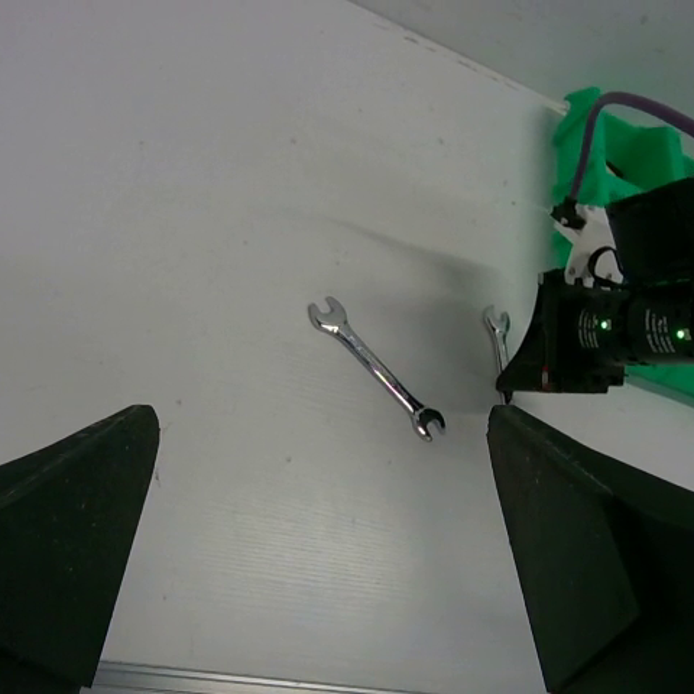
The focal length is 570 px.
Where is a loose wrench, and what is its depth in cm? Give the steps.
Location: (376, 369)
Edges: (316, 304), (431, 424)
Size in pixels = √((431 - 316)² + (424 - 304)²) = 166 px
True size ≈ 14.1 cm
Depth = focal length × true size / size in pixels = 570 × 14.1 / 166 = 48.4 cm
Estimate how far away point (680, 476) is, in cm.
57.3
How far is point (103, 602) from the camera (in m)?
0.117
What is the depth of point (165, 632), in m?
0.355
